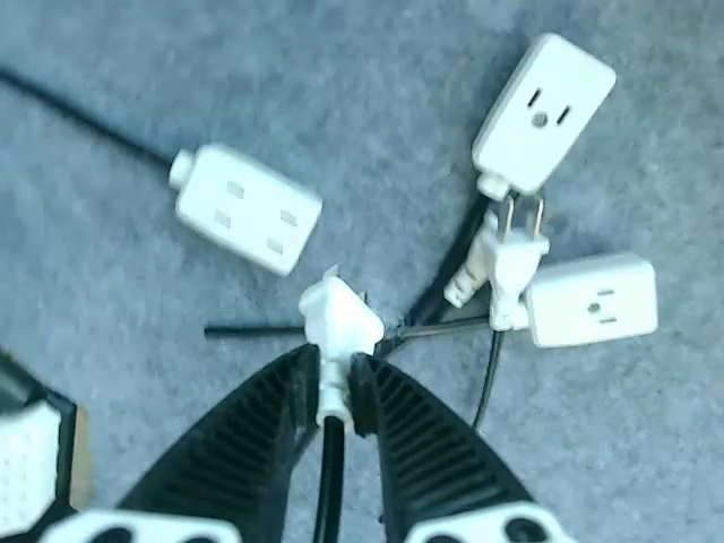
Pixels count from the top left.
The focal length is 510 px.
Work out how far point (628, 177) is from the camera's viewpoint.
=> 20.5 cm
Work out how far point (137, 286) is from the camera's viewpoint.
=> 21.7 cm
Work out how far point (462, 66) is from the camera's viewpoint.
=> 19.3 cm
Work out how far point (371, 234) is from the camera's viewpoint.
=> 21.1 cm
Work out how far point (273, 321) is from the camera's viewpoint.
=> 22.3 cm
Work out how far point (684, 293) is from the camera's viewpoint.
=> 22.0 cm
